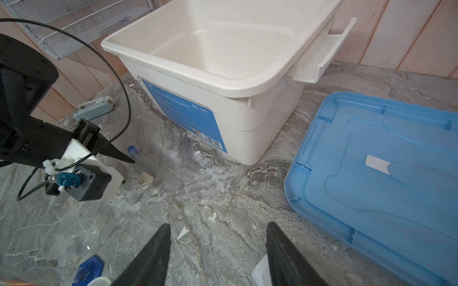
Operator: To line up the gripper with the blue lid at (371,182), which way, left or right, should the gripper be moved in the camera's view? Format: JSON
Robot: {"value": "right"}
Operator: If the gripper sweeps from the far left of the camera view to the far right, does it pass the blue lid before or after passing its current position? Format: JSON
Robot: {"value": "after"}
